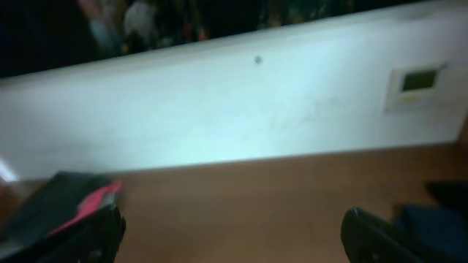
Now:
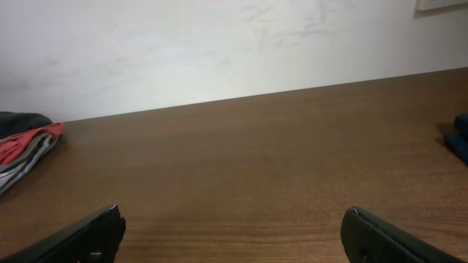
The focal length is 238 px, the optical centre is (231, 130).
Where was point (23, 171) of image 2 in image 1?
hidden
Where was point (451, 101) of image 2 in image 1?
[406, 180]
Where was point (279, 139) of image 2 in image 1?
[285, 208]
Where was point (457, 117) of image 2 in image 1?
[401, 205]
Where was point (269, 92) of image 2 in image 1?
[276, 155]
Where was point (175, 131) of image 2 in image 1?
[207, 192]
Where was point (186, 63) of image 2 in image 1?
[214, 135]
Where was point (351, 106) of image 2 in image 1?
[337, 178]
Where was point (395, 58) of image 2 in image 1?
[372, 135]
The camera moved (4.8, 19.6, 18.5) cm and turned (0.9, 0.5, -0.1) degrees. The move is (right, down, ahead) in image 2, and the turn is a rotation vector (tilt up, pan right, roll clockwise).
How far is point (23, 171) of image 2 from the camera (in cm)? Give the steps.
Match in image 1: hidden, so can't triangulate
Depth ≈ 48.6 cm
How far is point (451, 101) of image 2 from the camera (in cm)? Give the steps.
Match in image 1: (406, 180)
Lens distortion: small
With the camera's turn undone = (406, 180) rotated by (-0.9, -0.5, 0.1) degrees = (403, 184)
Shift in y = 184 - 101 = 83 px
Pixels from centre = 184 - 130 = 54 px
Depth = (focal length * move down - pixels from centre * move ahead) / shift = (238 * 19.6 - 54 * 18.5) / 83 = (4664.8 - 999) / 83 = 3665.8 / 83 = 44.2 cm
